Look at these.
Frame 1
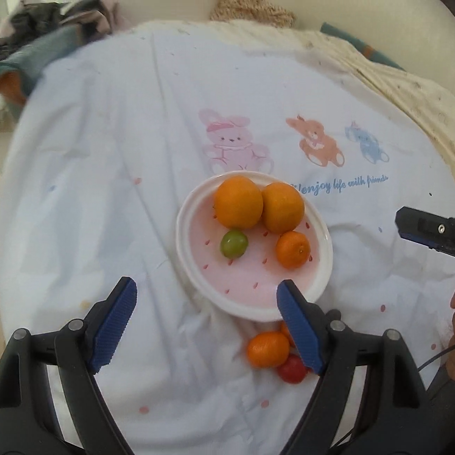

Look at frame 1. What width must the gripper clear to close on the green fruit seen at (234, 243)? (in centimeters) 3.0 cm.
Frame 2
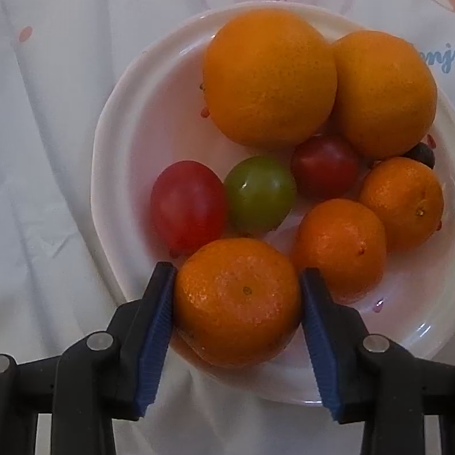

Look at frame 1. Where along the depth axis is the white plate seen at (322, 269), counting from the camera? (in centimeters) 23.5 cm.
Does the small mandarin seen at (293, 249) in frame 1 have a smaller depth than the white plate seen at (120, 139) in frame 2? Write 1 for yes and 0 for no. 0
